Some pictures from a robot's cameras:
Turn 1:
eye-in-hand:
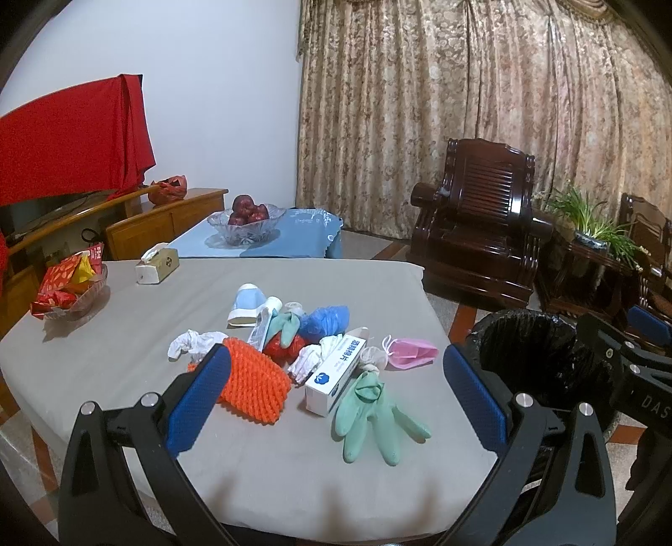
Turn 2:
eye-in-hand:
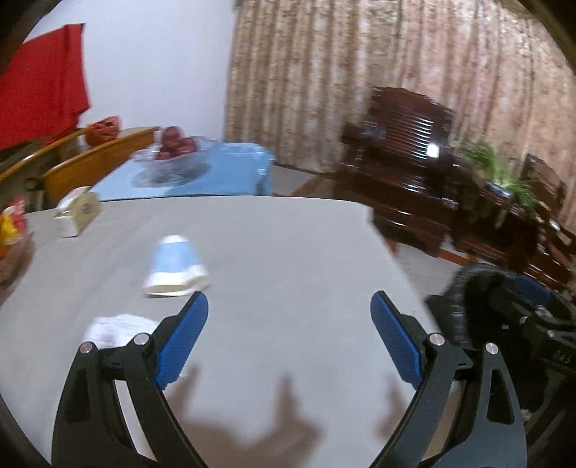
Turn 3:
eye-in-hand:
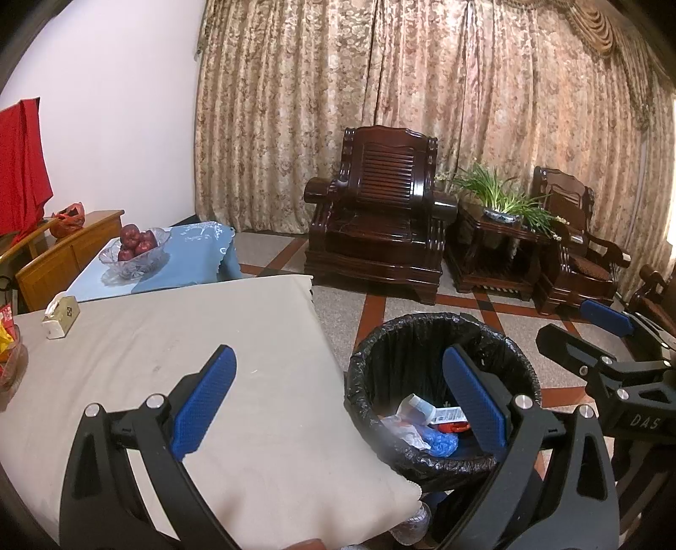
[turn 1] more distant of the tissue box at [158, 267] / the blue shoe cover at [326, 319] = The tissue box
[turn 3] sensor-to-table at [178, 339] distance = 436 mm
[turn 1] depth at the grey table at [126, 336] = 373 mm
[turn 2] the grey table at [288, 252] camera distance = 356 mm
